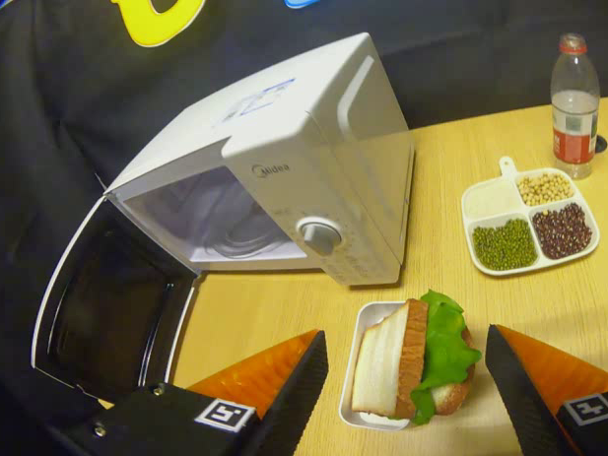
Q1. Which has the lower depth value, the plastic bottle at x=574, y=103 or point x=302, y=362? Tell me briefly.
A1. Point x=302, y=362 is closest.

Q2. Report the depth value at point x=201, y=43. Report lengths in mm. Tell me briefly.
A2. Somewhere near 541 mm.

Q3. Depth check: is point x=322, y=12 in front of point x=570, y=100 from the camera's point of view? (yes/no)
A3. No.

